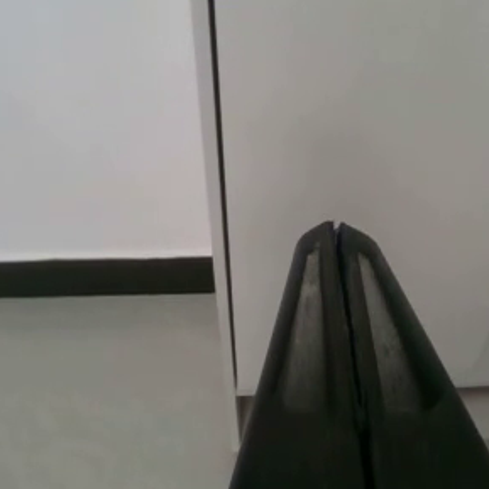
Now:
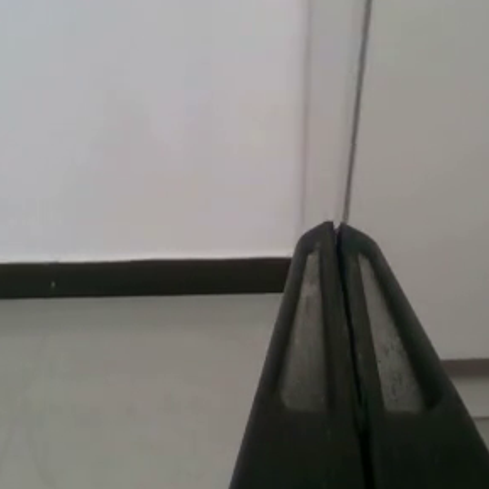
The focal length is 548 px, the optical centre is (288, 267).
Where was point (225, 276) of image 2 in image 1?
[141, 278]
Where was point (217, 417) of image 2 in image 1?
[118, 439]
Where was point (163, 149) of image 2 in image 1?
[52, 140]
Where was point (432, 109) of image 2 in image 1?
[296, 120]
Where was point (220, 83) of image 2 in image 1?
[108, 65]
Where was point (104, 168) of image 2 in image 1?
out of view
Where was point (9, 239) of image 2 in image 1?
out of view
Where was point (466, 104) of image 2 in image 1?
[340, 113]
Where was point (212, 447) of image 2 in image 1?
[108, 475]
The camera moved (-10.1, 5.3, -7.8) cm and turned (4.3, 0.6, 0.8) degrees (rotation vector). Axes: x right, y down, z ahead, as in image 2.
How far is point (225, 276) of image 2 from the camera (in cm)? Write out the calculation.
In image 1: (141, 278)
Lens distortion: small
Corrected for the turn = (141, 278) rotated by (-4.3, -0.6, -0.8) degrees = (135, 321)
Parallax in x = 135 - 225 = -90 px
Pixels from centre = 135 - 288 = -153 px
Depth = (focal length · move right - pixels from centre · move ahead) / parallax = (548 · (-10.1) - (-153) · (-7.8)) / (-90) = (-5534.8 - 1193.4) / (-90) = -6728.2 / (-90) = 74.8 cm
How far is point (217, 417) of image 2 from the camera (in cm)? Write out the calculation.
In image 1: (118, 439)
Lens distortion: small
Corrected for the turn = (118, 439) rotated by (-4.3, -0.6, -0.8) degrees = (110, 489)
Parallax in x = 110 - 217 = -107 px
Pixels from centre = 110 - 288 = -178 px
Depth = (focal length · move right - pixels from centre · move ahead) / parallax = (548 · (-10.1) - (-178) · (-7.8)) / (-107) = (-5534.8 - 1388.4) / (-107) = -6923.2 / (-107) = 64.7 cm
